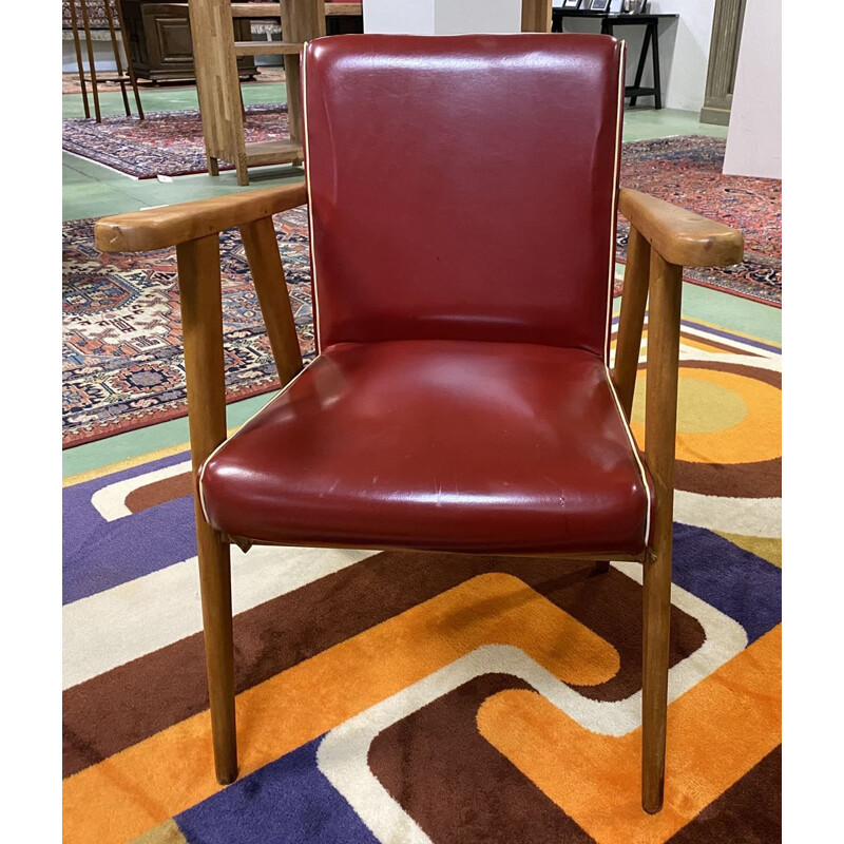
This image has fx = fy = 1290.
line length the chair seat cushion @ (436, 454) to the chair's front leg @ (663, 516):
0.25 meters
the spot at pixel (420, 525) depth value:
1.36 meters
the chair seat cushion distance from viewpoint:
1.40 meters
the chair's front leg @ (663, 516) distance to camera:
1.38 meters
